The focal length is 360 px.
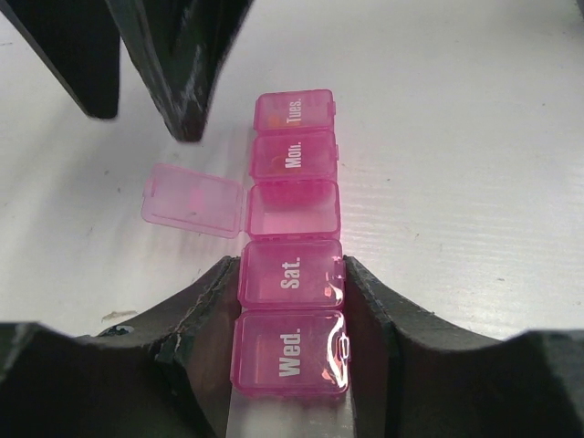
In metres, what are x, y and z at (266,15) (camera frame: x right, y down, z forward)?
(-0.019, -0.150, 0.258)

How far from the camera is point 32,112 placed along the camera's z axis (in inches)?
9.16

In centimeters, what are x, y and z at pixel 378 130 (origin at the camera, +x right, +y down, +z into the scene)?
(4.6, -5.0, 19.3)

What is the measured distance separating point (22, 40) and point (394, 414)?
0.360 meters

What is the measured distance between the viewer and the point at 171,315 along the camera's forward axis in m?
0.085

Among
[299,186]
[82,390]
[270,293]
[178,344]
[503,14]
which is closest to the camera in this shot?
[82,390]

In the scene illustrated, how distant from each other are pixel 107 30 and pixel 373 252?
15.1 cm

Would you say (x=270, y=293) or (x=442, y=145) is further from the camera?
(x=442, y=145)

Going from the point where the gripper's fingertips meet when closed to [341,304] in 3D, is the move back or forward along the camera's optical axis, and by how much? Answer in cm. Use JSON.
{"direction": "back", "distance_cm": 2.5}

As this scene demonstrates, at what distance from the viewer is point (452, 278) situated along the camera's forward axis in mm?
149

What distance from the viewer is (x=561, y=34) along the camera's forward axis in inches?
8.50

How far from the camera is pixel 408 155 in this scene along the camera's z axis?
0.600ft

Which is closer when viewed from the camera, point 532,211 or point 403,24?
point 532,211

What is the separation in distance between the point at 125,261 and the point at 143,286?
0.058ft

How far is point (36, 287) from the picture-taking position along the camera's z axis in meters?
0.168

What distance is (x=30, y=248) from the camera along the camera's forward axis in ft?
0.589

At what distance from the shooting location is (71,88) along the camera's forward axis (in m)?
0.146

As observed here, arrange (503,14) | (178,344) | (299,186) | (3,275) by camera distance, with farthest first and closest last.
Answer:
1. (503,14)
2. (3,275)
3. (299,186)
4. (178,344)

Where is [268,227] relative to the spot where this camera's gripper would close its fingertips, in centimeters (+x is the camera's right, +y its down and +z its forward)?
(-1.0, -1.6, -0.5)

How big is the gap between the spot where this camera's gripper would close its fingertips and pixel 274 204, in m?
0.027

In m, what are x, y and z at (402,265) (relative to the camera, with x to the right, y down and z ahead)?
(0.048, 0.018, 0.154)

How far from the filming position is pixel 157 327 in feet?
0.252

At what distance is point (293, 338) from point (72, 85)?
5.29 inches

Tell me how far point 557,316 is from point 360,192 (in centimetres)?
9.4

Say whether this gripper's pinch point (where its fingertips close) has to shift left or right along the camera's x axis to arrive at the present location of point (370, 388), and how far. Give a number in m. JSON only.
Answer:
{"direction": "right", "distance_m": 0.020}

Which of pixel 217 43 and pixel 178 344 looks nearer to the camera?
pixel 178 344

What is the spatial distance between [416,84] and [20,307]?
23.6 cm
